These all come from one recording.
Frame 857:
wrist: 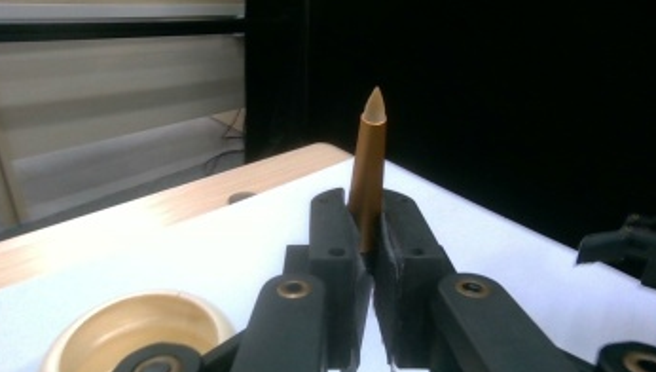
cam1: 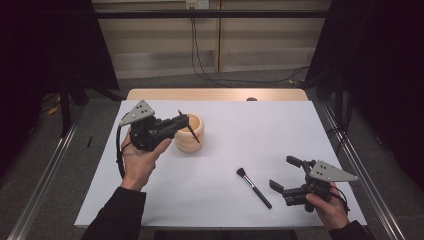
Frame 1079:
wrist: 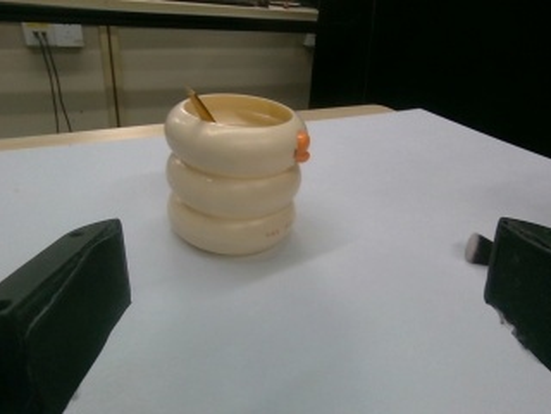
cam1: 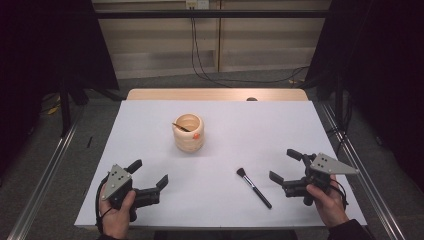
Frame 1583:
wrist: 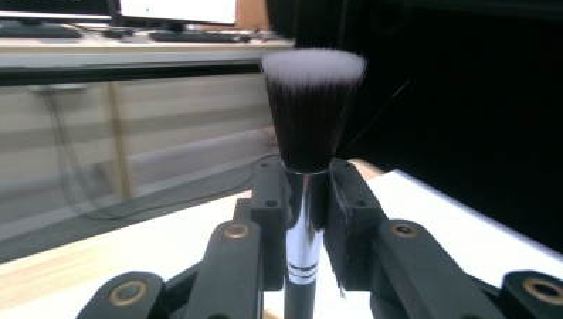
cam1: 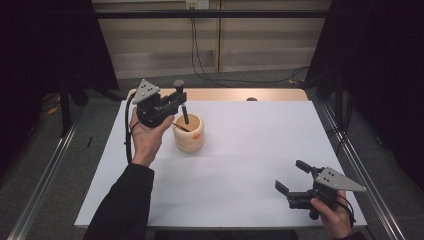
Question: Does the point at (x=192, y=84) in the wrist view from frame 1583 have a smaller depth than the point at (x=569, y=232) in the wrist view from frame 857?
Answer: Nope

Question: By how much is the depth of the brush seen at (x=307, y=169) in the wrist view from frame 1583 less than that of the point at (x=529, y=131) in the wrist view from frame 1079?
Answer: 38.7 inches

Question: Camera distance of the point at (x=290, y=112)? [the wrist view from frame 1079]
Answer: Approx. 11.0 inches

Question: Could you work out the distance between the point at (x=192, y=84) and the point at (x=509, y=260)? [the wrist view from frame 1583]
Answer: Approx. 54.8 inches

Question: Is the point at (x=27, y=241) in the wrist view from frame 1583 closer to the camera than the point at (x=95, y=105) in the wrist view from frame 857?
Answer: Yep

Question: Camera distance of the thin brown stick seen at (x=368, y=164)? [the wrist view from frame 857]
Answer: Approx. 3.7 inches

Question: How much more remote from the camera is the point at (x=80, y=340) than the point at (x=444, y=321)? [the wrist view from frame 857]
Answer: Approx. 5.9 inches

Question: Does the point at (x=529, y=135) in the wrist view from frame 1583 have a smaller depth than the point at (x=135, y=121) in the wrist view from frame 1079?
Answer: Yep

